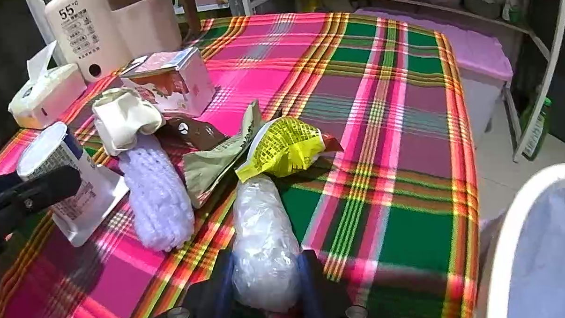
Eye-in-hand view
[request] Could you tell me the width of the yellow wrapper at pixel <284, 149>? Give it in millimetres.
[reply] about 31mm
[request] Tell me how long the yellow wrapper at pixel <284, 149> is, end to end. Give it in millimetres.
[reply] about 49mm
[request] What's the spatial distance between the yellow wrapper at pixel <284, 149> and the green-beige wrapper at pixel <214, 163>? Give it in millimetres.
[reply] about 44mm
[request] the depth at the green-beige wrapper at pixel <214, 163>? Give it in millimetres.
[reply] about 164mm
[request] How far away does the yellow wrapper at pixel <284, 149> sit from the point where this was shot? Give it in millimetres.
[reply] about 144mm
